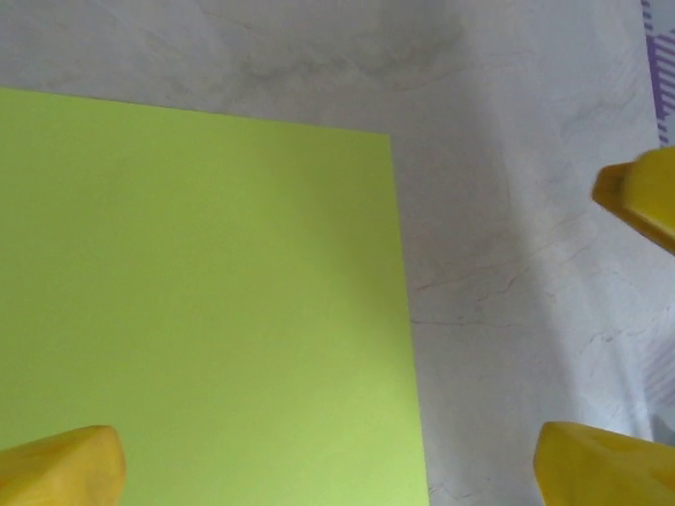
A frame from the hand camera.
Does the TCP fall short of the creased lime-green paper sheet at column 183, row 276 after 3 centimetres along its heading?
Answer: yes
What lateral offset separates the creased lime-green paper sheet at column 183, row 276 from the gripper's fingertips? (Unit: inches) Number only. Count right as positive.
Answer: -1.9
